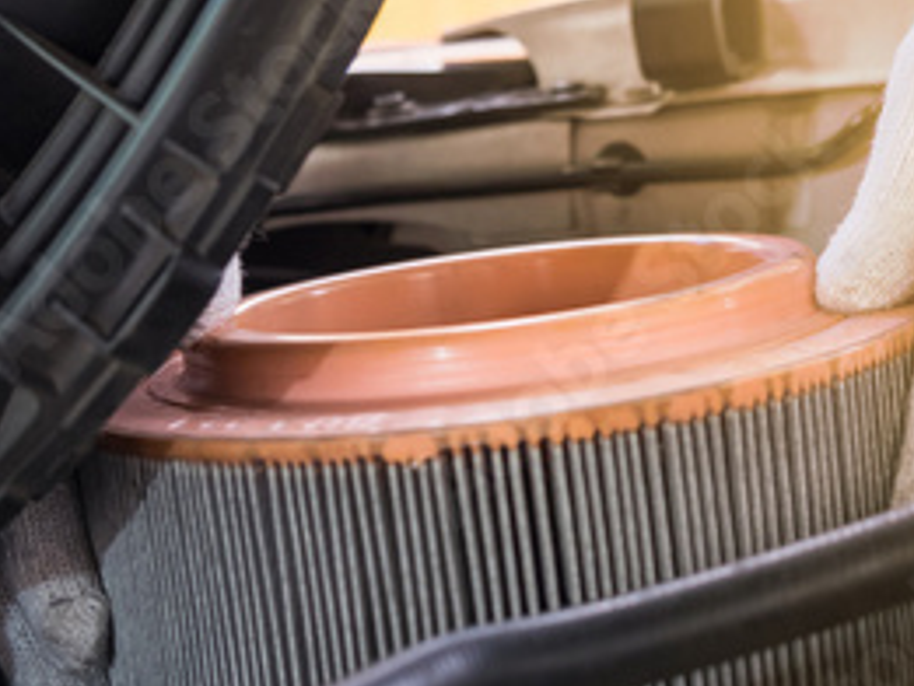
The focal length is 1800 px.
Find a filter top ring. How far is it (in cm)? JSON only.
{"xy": [506, 348], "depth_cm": 47.4}
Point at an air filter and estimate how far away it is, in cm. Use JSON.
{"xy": [506, 498], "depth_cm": 44.1}
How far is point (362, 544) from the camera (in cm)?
44.3
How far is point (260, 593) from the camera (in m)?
0.454
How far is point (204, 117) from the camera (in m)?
0.419
